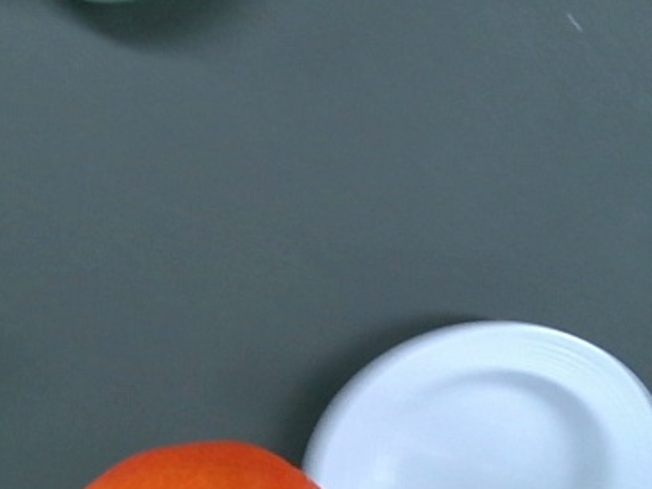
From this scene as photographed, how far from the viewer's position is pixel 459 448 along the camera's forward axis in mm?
442

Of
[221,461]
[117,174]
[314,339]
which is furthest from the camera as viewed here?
[314,339]

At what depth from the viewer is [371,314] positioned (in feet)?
1.410

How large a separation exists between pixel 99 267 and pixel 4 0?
15.4 cm

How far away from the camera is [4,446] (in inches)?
16.61

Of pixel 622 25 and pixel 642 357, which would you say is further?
pixel 642 357

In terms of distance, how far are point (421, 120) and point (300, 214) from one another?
8.6 centimetres

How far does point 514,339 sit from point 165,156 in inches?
8.94

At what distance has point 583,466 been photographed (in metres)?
0.446

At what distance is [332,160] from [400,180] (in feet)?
0.136

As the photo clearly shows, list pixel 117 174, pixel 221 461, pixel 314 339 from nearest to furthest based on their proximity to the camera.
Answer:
pixel 221 461 → pixel 117 174 → pixel 314 339

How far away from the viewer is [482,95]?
1.352ft

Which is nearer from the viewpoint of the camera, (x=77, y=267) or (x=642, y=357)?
(x=77, y=267)

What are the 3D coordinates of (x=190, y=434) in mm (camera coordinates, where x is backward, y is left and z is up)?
(-433, 87, -123)

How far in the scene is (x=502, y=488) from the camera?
1.481ft

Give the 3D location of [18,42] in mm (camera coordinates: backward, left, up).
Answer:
(-381, 170, 111)

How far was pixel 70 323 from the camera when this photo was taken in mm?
412

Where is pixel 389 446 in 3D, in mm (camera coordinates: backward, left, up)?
(-429, -40, -127)

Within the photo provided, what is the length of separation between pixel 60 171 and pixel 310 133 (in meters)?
0.146

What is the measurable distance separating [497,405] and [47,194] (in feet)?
0.991

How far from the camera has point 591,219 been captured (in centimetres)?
43.2

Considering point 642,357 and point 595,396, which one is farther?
point 642,357

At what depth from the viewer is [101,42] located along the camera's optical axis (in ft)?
1.263
